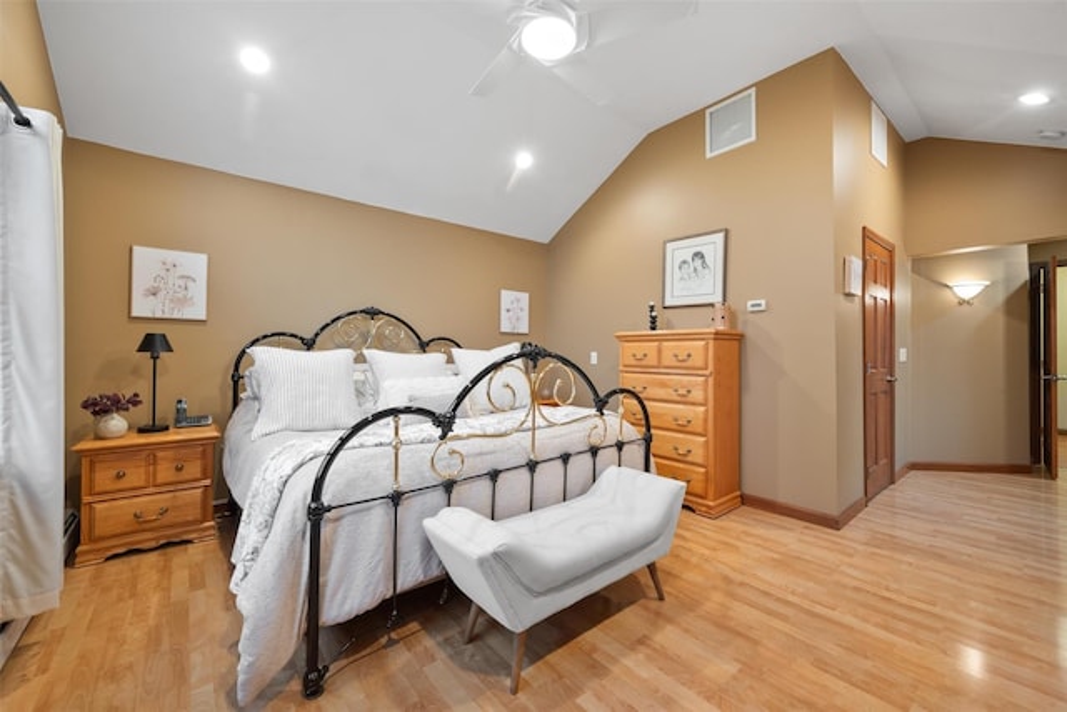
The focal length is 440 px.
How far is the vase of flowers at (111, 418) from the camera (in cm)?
251.4
